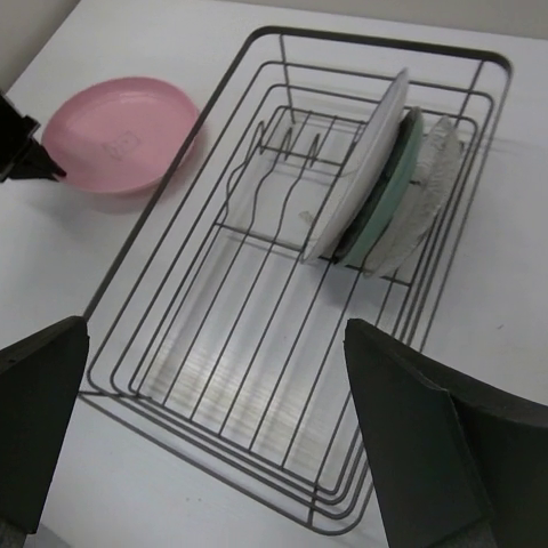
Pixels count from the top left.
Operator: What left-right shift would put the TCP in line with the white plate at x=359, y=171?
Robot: Right: 9.3 cm.
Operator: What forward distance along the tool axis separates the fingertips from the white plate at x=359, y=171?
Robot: 17.1 cm.
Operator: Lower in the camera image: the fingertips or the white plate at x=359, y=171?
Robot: The fingertips.
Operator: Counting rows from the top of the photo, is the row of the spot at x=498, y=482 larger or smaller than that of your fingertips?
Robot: Larger.
